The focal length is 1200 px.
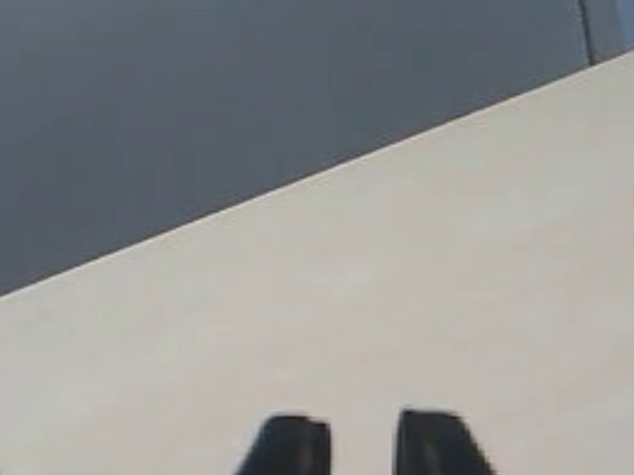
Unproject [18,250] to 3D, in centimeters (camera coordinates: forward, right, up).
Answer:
(98.8, -24.0, -1.0)

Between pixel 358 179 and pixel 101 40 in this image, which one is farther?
pixel 101 40

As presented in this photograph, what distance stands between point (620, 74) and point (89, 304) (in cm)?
33.5

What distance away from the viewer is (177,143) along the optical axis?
998 millimetres

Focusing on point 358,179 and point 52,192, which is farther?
point 52,192

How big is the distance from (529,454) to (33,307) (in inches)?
12.73

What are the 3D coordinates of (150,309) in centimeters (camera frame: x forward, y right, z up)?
(62.6, -8.5, -3.7)

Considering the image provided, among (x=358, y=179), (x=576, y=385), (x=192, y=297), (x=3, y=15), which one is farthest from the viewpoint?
(x=3, y=15)

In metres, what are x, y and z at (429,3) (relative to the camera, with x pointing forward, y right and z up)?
(1.029, 0.097, 0.202)

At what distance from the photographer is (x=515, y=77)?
108.4 cm

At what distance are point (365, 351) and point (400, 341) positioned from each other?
16 mm

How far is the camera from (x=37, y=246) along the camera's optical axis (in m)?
0.992

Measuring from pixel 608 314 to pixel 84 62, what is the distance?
0.562m

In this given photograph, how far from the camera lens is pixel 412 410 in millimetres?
493

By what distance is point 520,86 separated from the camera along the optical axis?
42.88 inches

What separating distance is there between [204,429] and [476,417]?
4.72 inches

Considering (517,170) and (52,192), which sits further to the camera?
(52,192)

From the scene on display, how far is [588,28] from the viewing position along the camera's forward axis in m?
1.090

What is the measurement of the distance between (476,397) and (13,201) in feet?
1.910

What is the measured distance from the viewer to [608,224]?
1.860 feet

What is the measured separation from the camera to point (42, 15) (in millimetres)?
924

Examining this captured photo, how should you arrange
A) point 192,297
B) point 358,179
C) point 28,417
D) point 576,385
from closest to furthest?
point 576,385 → point 28,417 → point 192,297 → point 358,179

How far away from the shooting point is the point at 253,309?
1.953 feet
